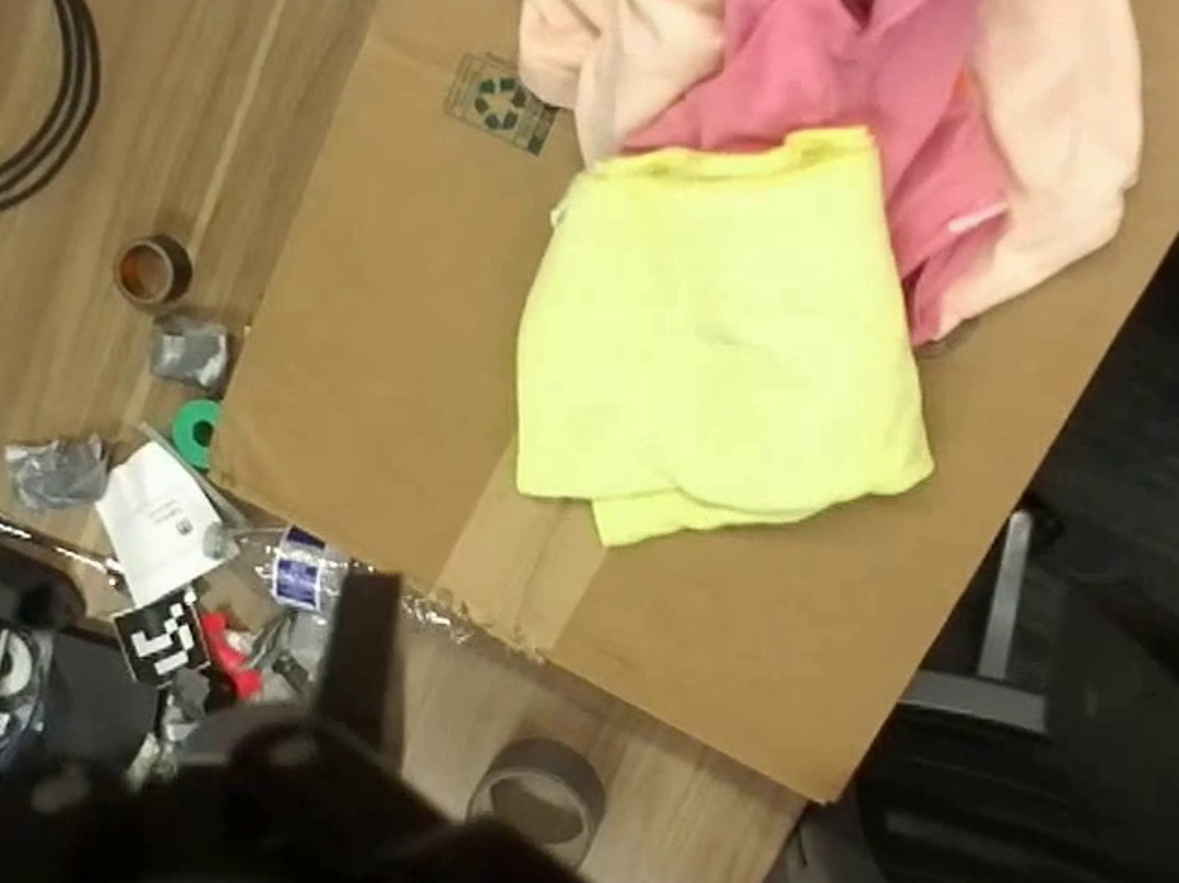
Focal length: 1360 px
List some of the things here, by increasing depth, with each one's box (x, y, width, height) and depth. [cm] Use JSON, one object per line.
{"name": "yellow folded cloth", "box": [516, 130, 417, 416], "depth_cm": 56.6}
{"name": "green tape roll", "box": [172, 398, 50, 72], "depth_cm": 95.7}
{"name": "brown tape roll", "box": [113, 233, 79, 76], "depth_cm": 95.8}
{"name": "white paper sheet", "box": [96, 444, 137, 161], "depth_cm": 99.9}

